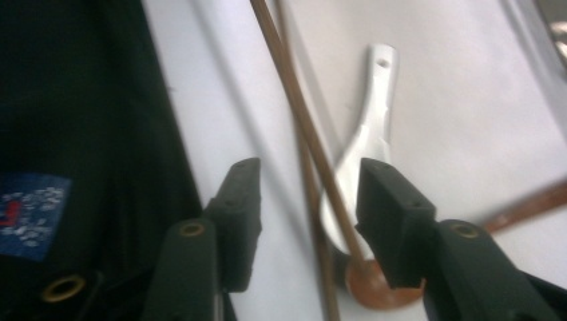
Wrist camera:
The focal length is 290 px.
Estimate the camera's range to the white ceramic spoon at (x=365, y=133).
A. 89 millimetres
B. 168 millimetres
B.
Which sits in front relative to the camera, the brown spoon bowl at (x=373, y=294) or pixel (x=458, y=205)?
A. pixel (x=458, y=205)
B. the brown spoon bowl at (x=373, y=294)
B.
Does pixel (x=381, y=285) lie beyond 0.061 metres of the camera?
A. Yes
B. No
A.
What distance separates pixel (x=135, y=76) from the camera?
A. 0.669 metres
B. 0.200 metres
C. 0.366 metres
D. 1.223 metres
B.
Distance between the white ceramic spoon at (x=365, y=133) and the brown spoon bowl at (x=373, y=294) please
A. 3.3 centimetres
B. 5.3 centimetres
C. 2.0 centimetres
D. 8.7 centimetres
D.
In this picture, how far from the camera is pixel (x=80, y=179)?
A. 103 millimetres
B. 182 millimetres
B.
